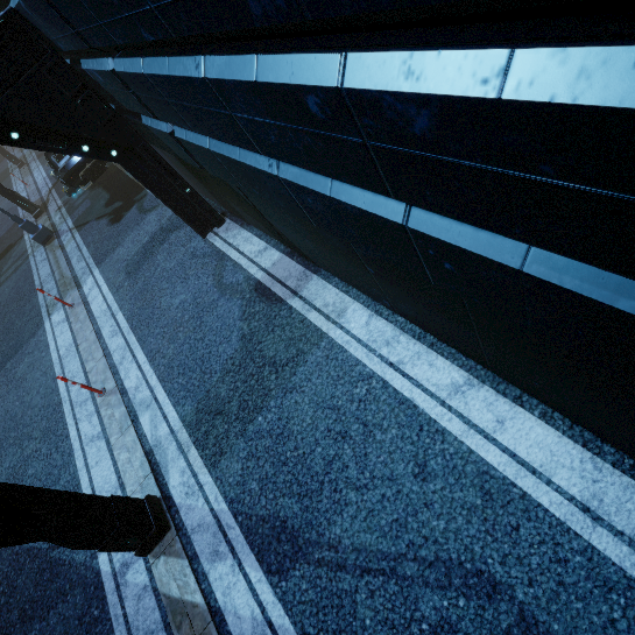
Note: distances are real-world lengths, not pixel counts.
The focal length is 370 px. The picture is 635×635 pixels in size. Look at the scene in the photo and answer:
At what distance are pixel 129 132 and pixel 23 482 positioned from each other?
751 centimetres

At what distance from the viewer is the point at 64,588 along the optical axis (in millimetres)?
6197

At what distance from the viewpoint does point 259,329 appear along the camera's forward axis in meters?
6.85

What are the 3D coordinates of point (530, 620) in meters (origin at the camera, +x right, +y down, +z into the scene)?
(1.91, 2.70, 3.41)

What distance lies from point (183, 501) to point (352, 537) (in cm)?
286

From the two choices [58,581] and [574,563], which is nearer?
[574,563]

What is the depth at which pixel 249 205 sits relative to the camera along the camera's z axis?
663 cm

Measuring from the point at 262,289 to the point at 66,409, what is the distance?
213 inches

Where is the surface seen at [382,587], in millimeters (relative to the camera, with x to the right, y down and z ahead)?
(702, 2864, 4076)

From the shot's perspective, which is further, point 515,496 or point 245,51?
point 515,496

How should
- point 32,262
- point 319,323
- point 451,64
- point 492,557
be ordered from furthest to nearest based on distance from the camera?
point 32,262, point 319,323, point 492,557, point 451,64

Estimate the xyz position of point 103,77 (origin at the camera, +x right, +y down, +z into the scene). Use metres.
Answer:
(-3.01, -3.39, 5.19)

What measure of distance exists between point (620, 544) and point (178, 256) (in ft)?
31.0

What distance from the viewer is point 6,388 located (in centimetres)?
1055

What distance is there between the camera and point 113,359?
344 inches

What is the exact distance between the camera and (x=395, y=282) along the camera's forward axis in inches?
166

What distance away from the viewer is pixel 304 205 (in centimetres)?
342

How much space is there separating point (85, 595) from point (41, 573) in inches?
52.3

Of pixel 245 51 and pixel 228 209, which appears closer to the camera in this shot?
pixel 245 51

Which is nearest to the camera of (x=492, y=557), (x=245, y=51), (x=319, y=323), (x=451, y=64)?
(x=451, y=64)

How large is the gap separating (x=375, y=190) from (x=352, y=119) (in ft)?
1.66

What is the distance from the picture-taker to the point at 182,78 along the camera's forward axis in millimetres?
2900

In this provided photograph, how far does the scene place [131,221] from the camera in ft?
39.5
